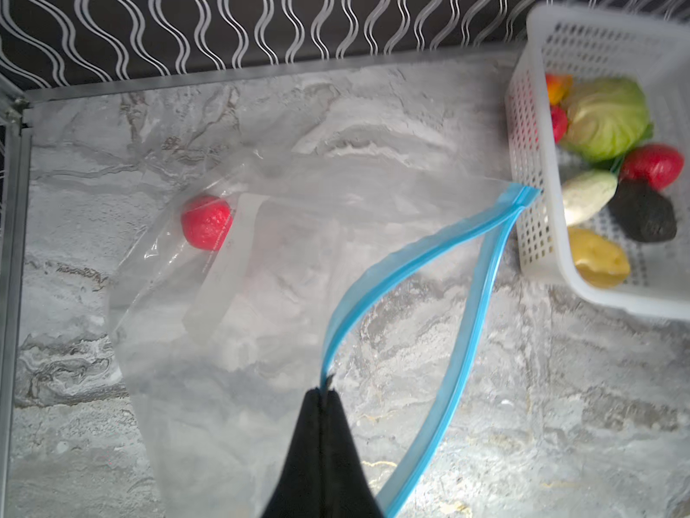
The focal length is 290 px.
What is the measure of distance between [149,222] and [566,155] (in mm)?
585

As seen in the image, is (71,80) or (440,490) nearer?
(440,490)

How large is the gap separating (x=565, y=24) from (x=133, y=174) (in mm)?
585

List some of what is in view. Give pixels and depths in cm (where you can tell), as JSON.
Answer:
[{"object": "grey marbled desk", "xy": [546, 404], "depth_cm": 36.4}, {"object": "thin light-blue zipper strip", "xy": [407, 256]}]

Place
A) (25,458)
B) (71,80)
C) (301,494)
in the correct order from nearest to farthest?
(301,494) < (25,458) < (71,80)

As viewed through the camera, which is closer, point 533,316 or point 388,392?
point 388,392

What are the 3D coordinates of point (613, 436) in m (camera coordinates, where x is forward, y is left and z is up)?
(0.367, -0.307, -0.189)

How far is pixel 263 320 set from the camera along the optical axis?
335mm

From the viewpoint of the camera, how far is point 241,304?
1.099 ft

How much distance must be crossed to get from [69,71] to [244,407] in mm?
484

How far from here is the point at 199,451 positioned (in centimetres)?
29.9

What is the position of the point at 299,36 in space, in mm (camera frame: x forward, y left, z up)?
(410, 68, 310)

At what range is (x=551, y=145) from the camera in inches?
12.43

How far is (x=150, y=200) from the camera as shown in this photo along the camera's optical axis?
34.3cm

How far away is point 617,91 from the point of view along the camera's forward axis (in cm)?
36.4

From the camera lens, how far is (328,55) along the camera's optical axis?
0.451 m

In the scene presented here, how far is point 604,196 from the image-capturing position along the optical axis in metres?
0.379

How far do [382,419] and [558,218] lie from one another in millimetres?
266
